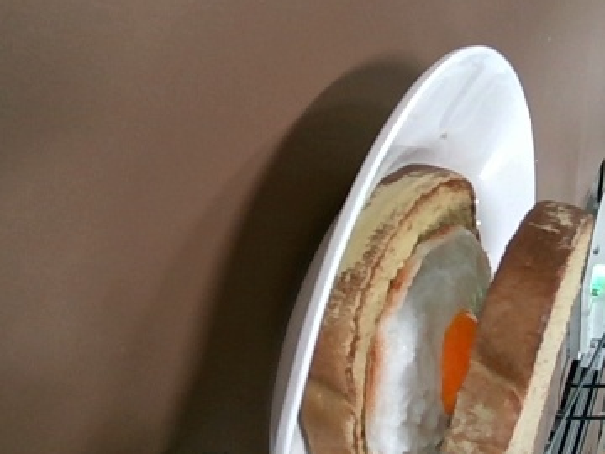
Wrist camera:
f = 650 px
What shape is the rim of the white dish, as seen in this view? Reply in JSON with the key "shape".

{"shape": "oval"}

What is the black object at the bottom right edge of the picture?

A wire rack or grid

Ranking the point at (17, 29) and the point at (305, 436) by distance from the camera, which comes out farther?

the point at (305, 436)

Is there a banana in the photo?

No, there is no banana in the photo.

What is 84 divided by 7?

84 divided by 7 is 12.

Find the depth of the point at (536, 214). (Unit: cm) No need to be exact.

~20 centimeters

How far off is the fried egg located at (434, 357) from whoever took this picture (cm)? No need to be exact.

~21 centimeters

